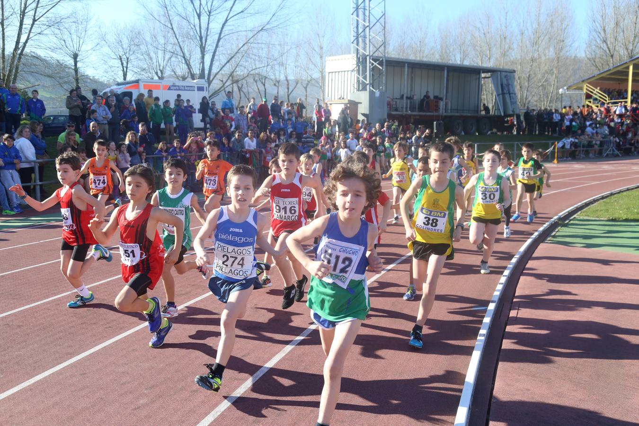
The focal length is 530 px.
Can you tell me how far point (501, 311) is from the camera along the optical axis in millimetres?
6957

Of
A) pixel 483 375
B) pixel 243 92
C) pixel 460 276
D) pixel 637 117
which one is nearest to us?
pixel 483 375

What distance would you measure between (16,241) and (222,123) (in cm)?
1150

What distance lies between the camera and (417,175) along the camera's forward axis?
9.85 metres

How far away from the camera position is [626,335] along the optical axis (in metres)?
6.01

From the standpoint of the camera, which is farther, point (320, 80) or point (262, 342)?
point (320, 80)

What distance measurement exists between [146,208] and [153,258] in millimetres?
522

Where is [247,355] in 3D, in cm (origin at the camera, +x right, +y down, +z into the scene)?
(-75, 148, 550)

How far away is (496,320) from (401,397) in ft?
8.23

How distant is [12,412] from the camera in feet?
14.2

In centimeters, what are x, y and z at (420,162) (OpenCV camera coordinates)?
(151, -76, 793)

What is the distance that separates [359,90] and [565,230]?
2134 cm

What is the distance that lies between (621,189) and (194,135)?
54.1 feet

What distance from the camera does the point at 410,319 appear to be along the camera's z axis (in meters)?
6.68

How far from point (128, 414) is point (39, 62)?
30.2 metres

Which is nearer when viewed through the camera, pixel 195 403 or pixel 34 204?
pixel 195 403

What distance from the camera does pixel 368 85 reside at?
102 feet

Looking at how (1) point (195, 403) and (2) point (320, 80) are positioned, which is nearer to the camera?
(1) point (195, 403)

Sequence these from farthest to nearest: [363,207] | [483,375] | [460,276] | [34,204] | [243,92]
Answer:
[243,92], [460,276], [34,204], [483,375], [363,207]

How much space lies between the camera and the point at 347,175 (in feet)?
13.2

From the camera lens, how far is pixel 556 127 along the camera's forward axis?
40188 mm

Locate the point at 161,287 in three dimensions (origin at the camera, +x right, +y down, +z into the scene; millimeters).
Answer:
(-2377, 1123, 7965)

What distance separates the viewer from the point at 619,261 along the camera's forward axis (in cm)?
952
